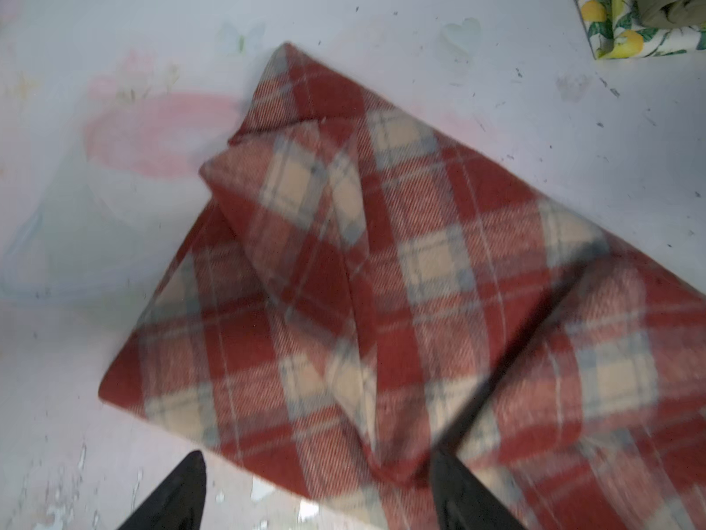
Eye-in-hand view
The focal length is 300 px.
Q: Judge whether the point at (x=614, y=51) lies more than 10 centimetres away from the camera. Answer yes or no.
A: Yes
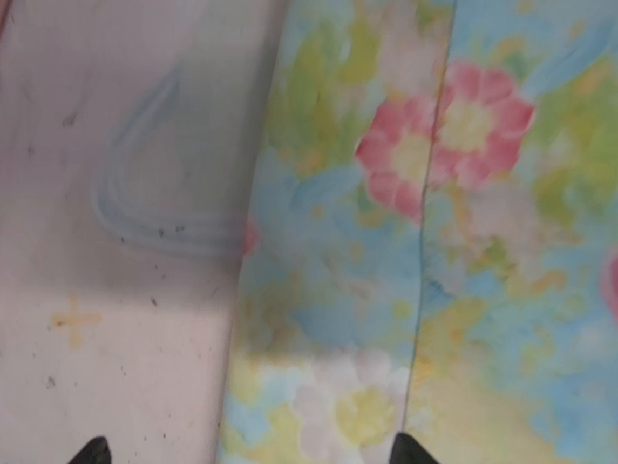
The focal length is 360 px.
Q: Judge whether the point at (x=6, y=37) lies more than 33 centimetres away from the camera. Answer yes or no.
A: No
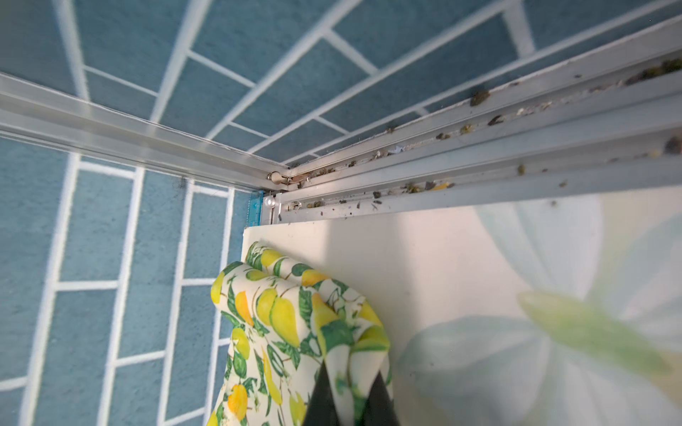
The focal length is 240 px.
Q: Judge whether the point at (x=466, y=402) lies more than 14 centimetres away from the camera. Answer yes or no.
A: No
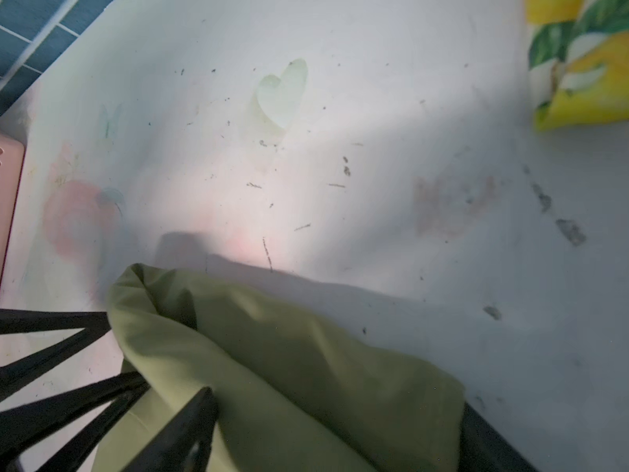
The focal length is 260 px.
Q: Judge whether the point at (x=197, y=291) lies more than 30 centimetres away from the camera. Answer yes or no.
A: No
